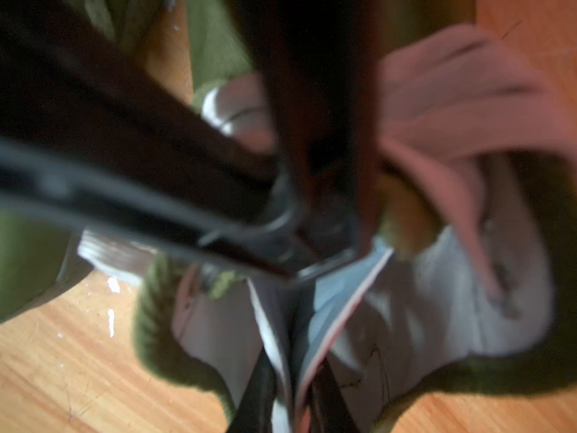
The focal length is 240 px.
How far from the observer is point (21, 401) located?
181 millimetres

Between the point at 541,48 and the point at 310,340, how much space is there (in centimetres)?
17.2

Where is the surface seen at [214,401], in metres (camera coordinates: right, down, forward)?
(-0.052, 0.122, 0.175)

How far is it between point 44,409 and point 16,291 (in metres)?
0.14

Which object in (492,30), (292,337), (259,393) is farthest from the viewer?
(492,30)

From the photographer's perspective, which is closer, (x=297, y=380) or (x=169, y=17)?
(x=297, y=380)

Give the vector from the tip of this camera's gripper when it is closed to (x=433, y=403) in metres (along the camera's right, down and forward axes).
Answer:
(0.098, 0.071, 0.072)

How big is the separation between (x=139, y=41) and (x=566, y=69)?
219 mm

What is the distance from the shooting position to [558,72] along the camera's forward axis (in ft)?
0.40

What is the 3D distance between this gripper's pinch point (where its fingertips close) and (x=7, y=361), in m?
0.22

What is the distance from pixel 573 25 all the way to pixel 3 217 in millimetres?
265

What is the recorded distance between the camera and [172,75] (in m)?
0.13

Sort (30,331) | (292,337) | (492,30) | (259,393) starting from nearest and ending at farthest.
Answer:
(259,393) < (292,337) < (492,30) < (30,331)

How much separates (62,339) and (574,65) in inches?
13.25

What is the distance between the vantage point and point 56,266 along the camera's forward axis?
0.11 m

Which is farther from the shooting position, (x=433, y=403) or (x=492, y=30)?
(x=433, y=403)

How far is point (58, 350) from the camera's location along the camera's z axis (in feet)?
0.56

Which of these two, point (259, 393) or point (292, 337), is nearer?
point (259, 393)

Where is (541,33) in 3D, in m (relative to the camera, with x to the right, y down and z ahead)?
(0.126, -0.085, 0.117)

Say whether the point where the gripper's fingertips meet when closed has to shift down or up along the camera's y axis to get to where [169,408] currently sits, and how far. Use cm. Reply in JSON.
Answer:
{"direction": "down", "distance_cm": 7.9}

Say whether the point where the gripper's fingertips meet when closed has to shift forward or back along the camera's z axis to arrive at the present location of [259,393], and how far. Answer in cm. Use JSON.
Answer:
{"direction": "back", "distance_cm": 3.5}

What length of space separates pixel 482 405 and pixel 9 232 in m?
0.28

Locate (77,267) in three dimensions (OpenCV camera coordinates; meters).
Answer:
(-0.108, 0.024, 0.126)

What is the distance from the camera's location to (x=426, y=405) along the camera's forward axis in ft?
0.56

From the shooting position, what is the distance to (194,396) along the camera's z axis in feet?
0.57

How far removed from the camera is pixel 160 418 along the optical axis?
0.18 metres

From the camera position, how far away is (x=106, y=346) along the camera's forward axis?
0.17m
